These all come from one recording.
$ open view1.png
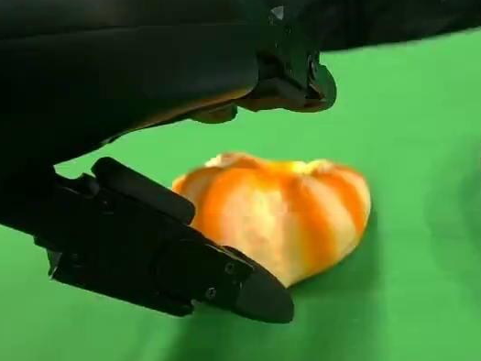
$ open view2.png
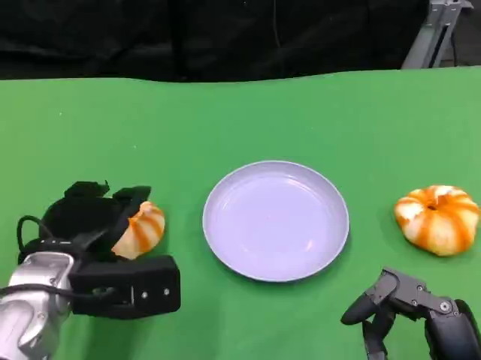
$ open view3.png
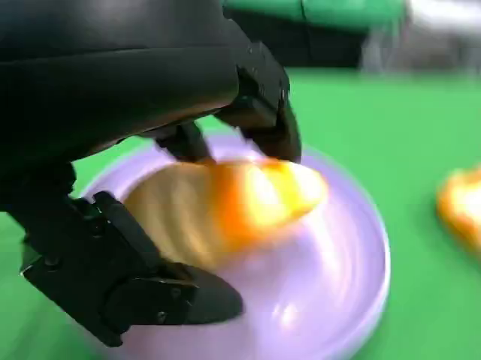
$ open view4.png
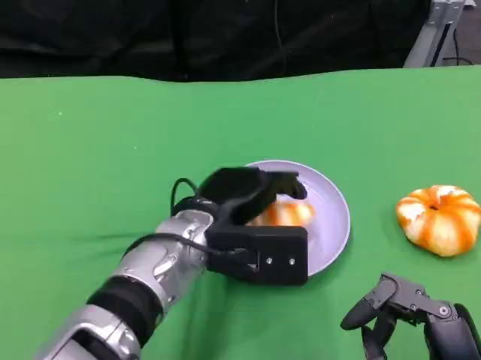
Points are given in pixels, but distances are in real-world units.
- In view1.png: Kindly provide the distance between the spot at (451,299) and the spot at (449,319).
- ~0.4 inches
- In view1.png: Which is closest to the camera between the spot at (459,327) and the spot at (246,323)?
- That's the spot at (459,327).
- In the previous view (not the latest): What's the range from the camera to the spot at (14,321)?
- Its depth is about 5.9 inches.
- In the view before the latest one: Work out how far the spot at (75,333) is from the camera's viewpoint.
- 5.9 inches or so.
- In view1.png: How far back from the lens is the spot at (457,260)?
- The camera is 6.0 inches from the spot at (457,260).
